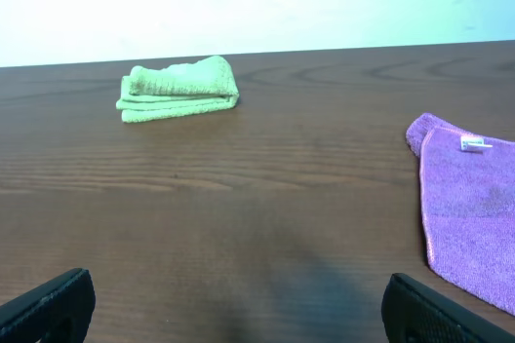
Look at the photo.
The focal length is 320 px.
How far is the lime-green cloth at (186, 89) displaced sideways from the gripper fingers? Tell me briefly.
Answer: Should be 0.064 m left.
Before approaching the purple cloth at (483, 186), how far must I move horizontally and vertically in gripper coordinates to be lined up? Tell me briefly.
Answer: Move 0.238 m right and 0.070 m down.
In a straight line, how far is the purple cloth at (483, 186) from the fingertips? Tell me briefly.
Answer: Approximately 0.316 m.
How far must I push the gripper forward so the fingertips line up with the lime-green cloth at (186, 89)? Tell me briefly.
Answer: I'd say 0.356 m.
